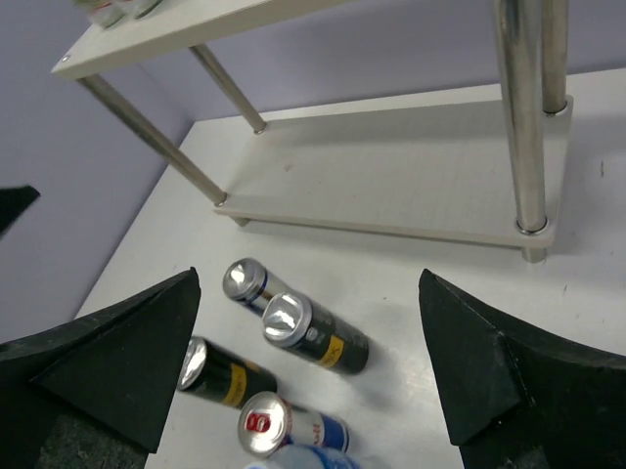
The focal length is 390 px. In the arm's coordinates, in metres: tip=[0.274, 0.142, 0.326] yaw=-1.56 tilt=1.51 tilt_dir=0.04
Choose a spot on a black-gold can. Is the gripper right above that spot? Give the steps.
Black-gold can: at (216, 375)
Where the gripper would land: (468, 418)
Offset right in the picture ≈ -0.217 m
Offset up in the picture ≈ 0.037 m
Picture right, in the arm's axes = (cos(yaw), sin(yaw)) = (cos(-1.56), sin(-1.56)) = (0.011, -1.000)
Picture up, in the arm's axes = (-sin(yaw), cos(yaw)) = (1.000, 0.011)
Move = offset right × picture right + offset up × picture up = -0.217 × (0.011, -1.000) + 0.037 × (1.000, 0.011) = (0.035, 0.217) m
Target = tip + move = (0.274, 0.142) + (0.035, 0.217) = (0.309, 0.359) m
Distance to move = √(0.035² + 0.217²) = 0.220 m
Lined up (within 0.02 m)? 0.220 ≥ 0.02, so no
